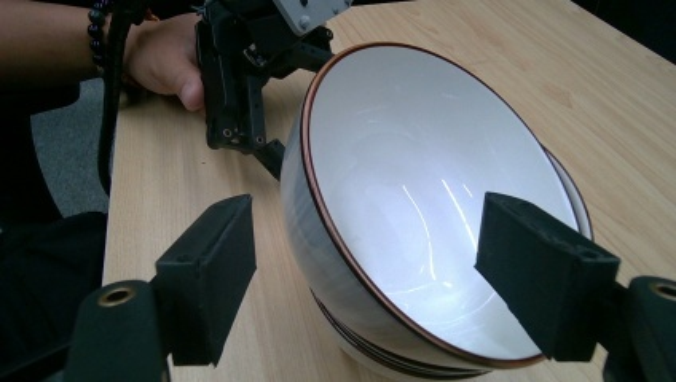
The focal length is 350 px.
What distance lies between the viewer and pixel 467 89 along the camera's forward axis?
0.539 feet

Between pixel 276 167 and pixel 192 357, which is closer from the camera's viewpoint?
pixel 192 357

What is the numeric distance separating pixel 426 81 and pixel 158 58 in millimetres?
193

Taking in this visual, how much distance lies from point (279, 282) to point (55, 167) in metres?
1.194

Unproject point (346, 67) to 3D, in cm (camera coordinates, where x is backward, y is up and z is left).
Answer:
(-14.1, 5.0, -0.4)

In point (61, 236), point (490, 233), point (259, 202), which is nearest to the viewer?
point (490, 233)

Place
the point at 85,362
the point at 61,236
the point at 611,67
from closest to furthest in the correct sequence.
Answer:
the point at 85,362
the point at 61,236
the point at 611,67

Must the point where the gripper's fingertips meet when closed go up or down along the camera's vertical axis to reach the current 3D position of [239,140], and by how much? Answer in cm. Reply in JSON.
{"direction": "up", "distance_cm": 3.9}

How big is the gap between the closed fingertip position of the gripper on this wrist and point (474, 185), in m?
0.080

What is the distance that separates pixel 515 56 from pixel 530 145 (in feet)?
0.984

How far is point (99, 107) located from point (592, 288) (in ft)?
5.027

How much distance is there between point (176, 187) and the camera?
0.835 ft

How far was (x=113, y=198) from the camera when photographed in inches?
9.64

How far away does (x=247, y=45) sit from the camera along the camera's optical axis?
0.221 metres

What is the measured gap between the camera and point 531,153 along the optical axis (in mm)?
157

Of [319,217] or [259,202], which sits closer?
[319,217]

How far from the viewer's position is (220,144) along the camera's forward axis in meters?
0.216

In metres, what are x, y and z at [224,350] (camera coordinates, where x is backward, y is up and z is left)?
(-0.187, -0.087, 0.061)

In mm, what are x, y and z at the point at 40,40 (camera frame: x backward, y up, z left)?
(-258, 113, 222)

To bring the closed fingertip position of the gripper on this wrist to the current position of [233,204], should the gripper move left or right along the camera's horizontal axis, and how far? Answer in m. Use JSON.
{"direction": "left", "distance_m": 0.036}

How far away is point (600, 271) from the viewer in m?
0.066

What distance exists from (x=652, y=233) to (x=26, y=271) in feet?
1.540

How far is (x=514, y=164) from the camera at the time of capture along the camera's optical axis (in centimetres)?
16.0

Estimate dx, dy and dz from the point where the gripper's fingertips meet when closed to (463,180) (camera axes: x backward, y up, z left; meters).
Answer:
(-0.057, 0.011, -0.053)

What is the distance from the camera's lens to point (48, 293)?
255 millimetres

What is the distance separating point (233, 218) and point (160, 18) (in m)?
0.267
